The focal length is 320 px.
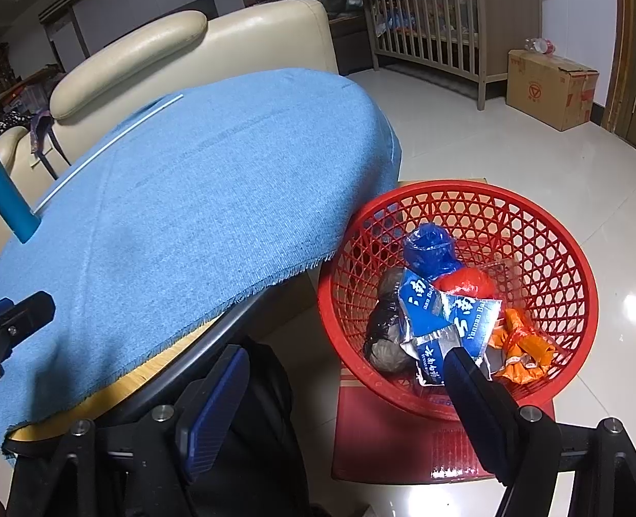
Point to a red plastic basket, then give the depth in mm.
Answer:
(568, 261), 233 mm

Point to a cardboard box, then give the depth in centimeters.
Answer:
[550,89], 119.3 centimeters

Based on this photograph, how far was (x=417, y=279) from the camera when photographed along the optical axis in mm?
252

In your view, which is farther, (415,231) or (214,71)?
(214,71)

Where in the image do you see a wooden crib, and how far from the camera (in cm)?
(441, 25), 144.6 cm

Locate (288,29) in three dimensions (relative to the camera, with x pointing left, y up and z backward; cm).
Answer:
(9.9, 66.1, -73.6)

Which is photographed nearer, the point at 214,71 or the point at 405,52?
the point at 214,71

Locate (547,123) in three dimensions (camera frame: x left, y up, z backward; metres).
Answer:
(-1.307, 0.798, -1.341)

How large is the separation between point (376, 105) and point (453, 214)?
19.0 cm

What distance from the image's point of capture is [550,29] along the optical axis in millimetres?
1201

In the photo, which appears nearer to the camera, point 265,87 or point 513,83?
point 265,87

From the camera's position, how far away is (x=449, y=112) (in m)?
1.596

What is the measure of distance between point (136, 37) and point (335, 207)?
848 millimetres

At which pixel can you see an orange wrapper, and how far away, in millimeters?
(523, 343), 207 millimeters

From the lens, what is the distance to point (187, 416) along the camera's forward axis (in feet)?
0.228

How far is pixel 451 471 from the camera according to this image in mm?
230

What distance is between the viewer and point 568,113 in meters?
1.210

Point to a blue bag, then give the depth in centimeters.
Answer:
(428, 246), 29.3 centimeters

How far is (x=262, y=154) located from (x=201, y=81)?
64.8cm

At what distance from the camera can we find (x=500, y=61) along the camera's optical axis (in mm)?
1353

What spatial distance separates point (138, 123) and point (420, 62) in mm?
1940

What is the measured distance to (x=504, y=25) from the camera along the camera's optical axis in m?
1.187
